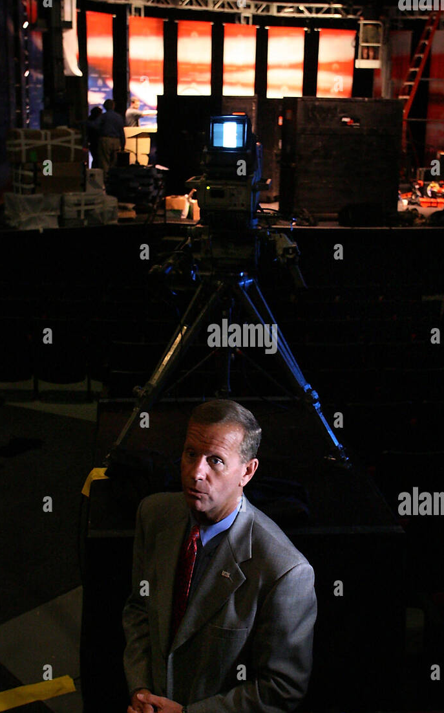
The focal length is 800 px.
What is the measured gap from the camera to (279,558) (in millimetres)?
2090

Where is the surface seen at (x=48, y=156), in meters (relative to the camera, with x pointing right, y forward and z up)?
(-2.10, 9.74, 2.41)

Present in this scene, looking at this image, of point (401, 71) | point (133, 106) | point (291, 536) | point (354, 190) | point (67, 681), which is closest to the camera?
point (291, 536)

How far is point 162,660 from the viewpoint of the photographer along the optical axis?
7.10ft

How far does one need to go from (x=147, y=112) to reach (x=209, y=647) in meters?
15.6

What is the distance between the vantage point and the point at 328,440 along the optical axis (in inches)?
145

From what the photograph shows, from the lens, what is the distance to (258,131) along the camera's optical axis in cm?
1230

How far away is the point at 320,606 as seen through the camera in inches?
119

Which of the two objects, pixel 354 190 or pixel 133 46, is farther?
pixel 133 46

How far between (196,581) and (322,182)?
9.88 meters

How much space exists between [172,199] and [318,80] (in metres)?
9.19

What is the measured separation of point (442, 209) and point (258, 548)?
10884 millimetres

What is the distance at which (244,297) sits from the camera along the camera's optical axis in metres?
3.73

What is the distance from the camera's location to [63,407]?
6.71 metres

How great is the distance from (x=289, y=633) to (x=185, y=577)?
32 cm

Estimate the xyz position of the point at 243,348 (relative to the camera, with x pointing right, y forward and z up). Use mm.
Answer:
(159, 5757, 58)

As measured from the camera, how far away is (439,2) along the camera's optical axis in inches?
593

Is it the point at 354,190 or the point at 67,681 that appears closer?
the point at 67,681

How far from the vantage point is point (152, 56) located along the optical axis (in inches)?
680

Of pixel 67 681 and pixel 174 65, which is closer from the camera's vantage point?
pixel 67 681

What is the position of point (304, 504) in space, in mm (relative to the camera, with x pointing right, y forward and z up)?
(313, 3004, -558)

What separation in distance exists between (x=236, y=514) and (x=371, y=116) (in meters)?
10.2

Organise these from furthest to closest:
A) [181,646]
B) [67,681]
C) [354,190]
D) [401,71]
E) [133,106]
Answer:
[401,71] → [133,106] → [354,190] → [67,681] → [181,646]
